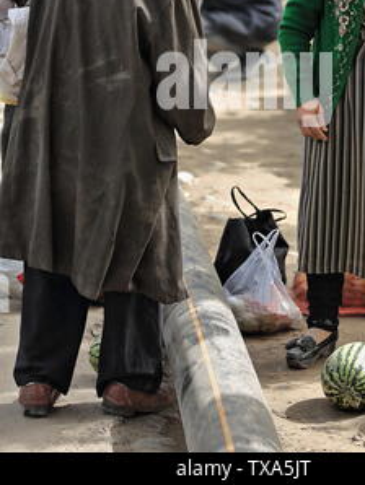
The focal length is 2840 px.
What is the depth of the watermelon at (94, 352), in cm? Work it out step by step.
Edges: (98, 335), (93, 371)
Actual size ≈ 14.2 cm
Size in pixels = √((98 - 93)² + (371 - 335)²) = 36 px
Distance from the camera = focal length · actual size / size in pixels = 2840 · 14.2 / 36 = 1120.2 cm
